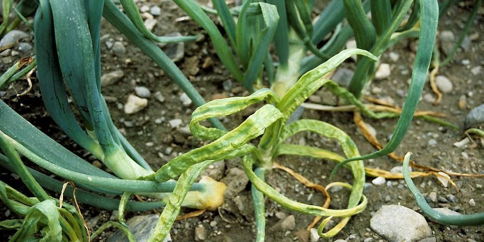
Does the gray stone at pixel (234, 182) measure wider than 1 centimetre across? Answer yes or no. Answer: yes
